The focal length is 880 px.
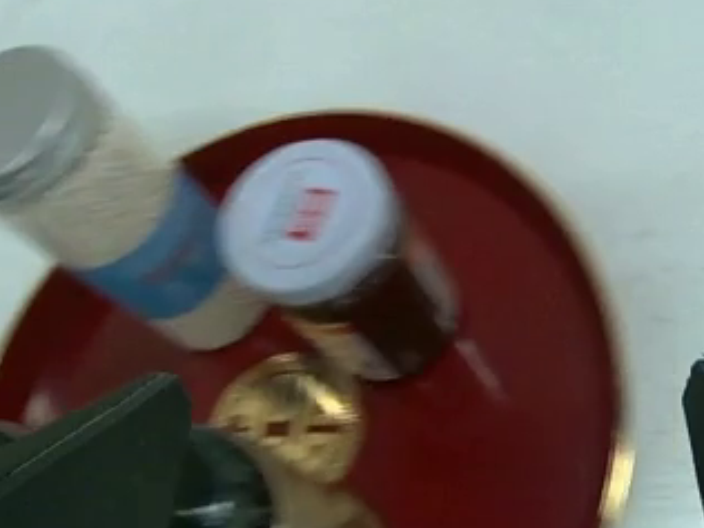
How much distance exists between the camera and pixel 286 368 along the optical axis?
39.8 cm

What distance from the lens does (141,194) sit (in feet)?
1.089

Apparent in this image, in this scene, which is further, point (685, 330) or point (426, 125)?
point (426, 125)

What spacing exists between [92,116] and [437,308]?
0.146m

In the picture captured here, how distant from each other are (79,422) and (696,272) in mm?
288

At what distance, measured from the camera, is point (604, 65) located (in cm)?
41.0

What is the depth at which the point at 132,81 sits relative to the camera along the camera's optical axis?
0.533 metres

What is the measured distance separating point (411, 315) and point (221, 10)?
0.907ft

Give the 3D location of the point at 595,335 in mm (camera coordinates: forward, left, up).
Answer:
(342, -97, -29)

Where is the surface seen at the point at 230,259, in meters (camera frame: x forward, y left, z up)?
(0.315, 0.042, 0.001)

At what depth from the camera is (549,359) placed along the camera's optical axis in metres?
0.352

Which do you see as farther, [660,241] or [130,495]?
[660,241]

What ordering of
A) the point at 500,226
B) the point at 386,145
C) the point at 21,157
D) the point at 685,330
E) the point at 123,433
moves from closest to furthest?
the point at 123,433 → the point at 21,157 → the point at 685,330 → the point at 500,226 → the point at 386,145

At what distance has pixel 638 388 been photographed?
335 mm

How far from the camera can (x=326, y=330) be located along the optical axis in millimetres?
328

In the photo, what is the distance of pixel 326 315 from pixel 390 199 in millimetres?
47

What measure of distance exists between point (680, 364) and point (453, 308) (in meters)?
0.097

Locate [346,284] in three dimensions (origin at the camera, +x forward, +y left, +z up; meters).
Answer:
(0.300, 0.001, -0.007)

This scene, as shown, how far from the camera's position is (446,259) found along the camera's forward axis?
1.288 feet

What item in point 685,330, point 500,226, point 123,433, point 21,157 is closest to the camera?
point 123,433

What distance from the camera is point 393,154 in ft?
1.405

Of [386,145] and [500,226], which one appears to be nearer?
[500,226]

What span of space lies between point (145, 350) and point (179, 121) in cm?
13.9
